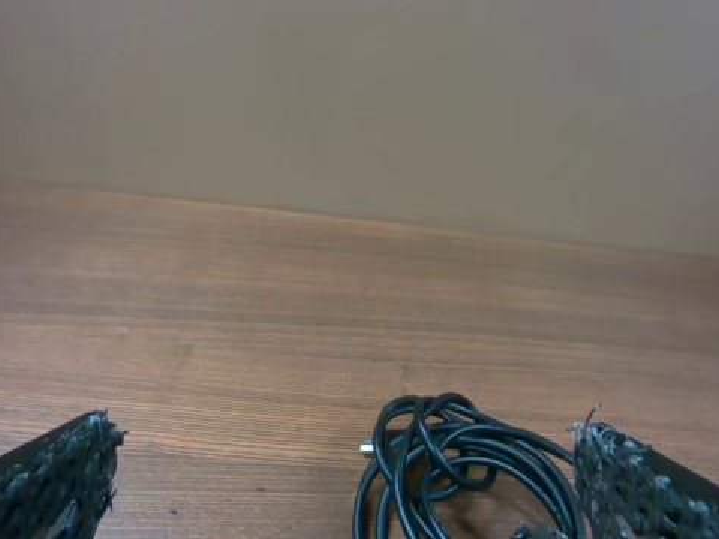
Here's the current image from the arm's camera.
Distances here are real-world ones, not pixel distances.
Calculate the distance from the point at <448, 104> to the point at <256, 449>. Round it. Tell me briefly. Around 44 centimeters, point to point.
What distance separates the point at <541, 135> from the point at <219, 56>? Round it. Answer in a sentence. That's roughly 39 centimeters.
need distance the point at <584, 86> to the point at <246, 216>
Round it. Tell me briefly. Somewhere around 43 centimeters.
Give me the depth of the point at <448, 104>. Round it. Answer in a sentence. It's roughly 57 centimeters from the lens.
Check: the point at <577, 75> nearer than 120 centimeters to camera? Yep
